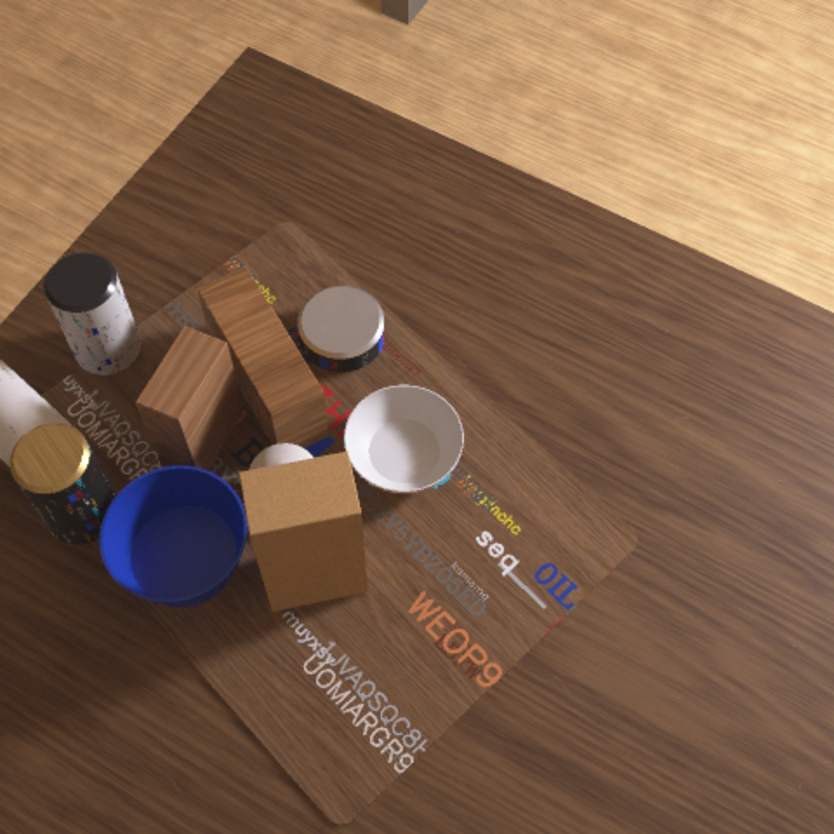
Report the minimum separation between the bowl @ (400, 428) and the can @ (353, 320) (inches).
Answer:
1.8 in.
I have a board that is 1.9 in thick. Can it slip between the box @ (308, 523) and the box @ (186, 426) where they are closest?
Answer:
Yes.
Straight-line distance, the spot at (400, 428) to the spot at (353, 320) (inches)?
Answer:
4.6 in.
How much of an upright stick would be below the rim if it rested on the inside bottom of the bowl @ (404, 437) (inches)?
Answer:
1.1 in.
